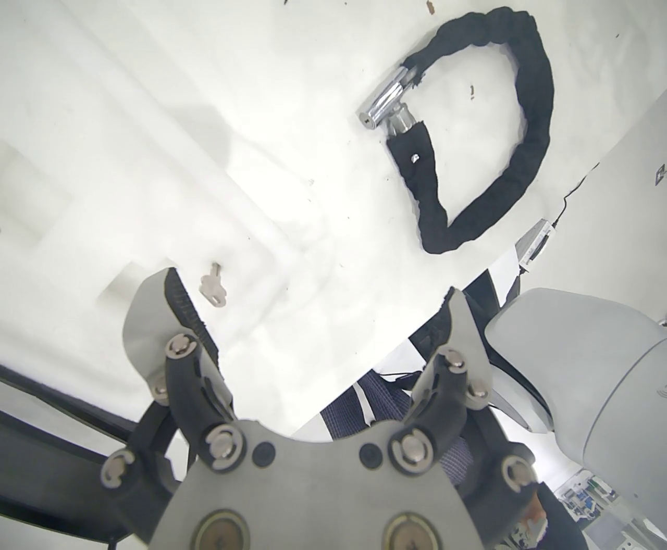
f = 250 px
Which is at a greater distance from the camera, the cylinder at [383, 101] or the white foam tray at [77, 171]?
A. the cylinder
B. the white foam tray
A. the cylinder

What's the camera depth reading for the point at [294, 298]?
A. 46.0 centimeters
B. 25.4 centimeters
B. 25.4 centimeters

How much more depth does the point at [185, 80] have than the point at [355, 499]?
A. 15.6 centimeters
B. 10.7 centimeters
B. 10.7 centimeters

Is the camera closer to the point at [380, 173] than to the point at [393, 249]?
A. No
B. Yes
B. Yes

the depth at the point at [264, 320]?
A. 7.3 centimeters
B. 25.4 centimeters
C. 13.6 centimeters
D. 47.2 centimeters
B. 25.4 centimeters

